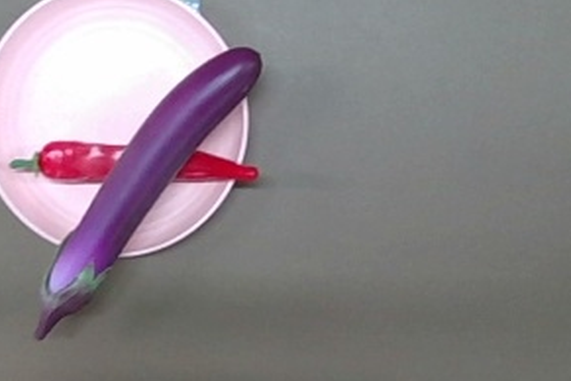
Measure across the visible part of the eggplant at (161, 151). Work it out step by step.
Real span: about 22.8 cm
Edges: (41, 309), (242, 47)
Apparent span = sqrt((242 - 41)^2 + (309 - 47)^2) = 330 px
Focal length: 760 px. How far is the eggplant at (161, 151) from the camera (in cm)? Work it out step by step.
Depth = focal length * real span / apparent span = 760 * 22.8 / 330 = 52.5 cm
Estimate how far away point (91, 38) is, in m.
0.557
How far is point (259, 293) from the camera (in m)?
0.584
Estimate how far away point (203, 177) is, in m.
0.549
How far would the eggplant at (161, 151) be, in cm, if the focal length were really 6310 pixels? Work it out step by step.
Depth = focal length * real span / apparent span = 6310 * 22.8 / 330 = 436.0 cm
